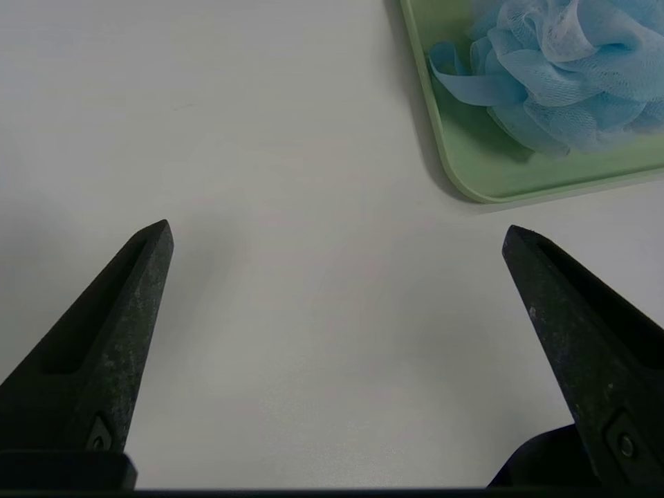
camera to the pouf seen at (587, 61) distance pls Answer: I'd say 21.8 cm.
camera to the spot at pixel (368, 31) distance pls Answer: I'd say 29.2 cm.
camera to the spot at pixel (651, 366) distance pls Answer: I'd say 8.3 cm.
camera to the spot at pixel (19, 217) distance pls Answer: I'd say 22.9 cm.
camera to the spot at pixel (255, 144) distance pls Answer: I'd say 26.5 cm.
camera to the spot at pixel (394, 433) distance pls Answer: I'd say 25.8 cm.
